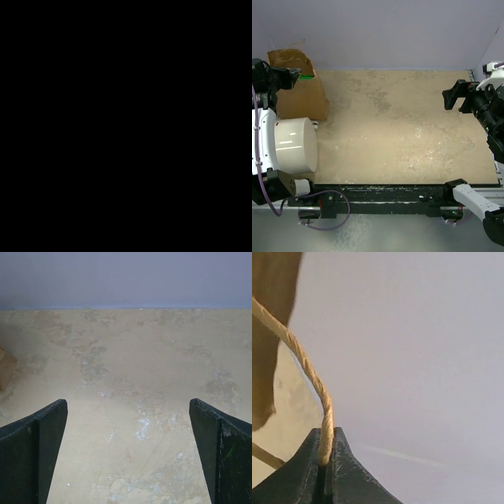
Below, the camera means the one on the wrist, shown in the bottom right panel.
I'm trying to tell which is farther from the camera, the spot at pixel (303, 286) or the spot at pixel (339, 390).
I think the spot at pixel (339, 390).
Give the depth of the spot at pixel (370, 400) relative to the camera. [mm]
The spot at pixel (370, 400) sits about 889 millimetres away.
The spot at pixel (377, 255) is how far from the camera? [mm]
533 millimetres or so.
Find the depth of the spot at pixel (383, 338). [mm]
685 millimetres, roughly.
how far the spot at pixel (375, 324) from the spot at pixel (339, 390)
[mm]
Roughly 292 millimetres.
Figure out the depth difference between the spot at pixel (385, 409) and the closer spot at pixel (375, 324)
[mm]
Close to 255 millimetres.
Tell me the distance between the spot at pixel (383, 338) and the spot at pixel (303, 286). [mm]
Roughly 182 millimetres.
Please estimate how far the spot at pixel (370, 400) lies from the spot at pixel (385, 409). [mm]
roughly 52 millimetres
